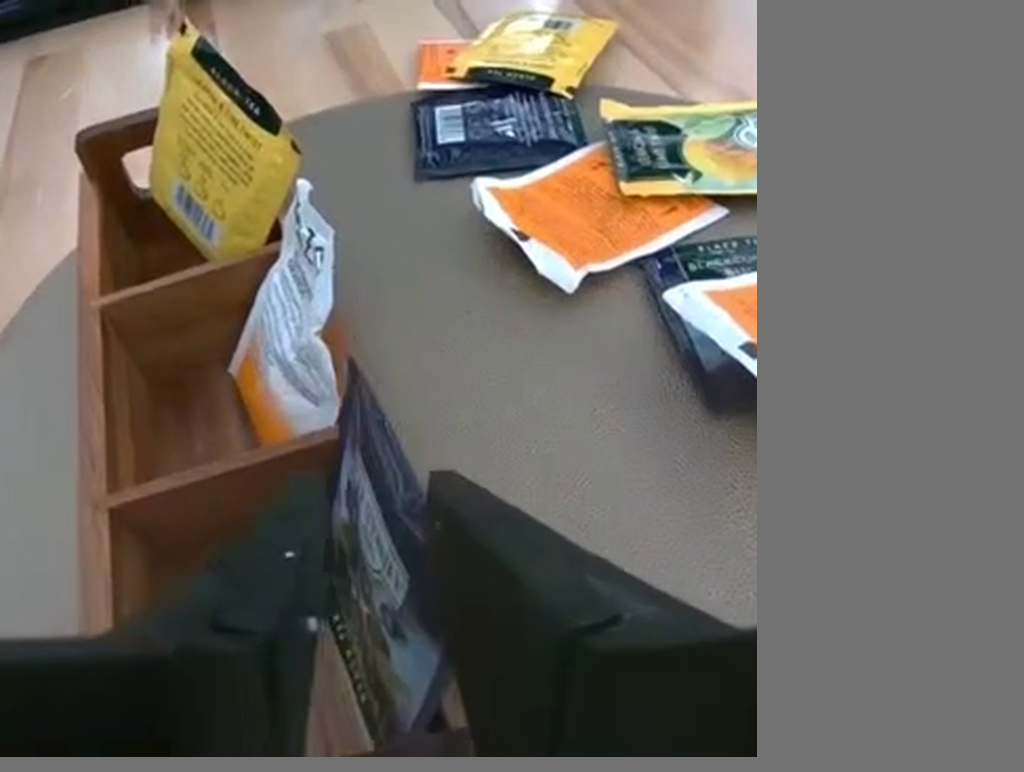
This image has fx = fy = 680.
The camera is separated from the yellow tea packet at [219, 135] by 22.9 cm.
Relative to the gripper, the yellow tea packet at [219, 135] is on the left.
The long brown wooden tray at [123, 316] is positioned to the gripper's left.
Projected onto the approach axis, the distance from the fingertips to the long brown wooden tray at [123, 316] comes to 11.8 cm.
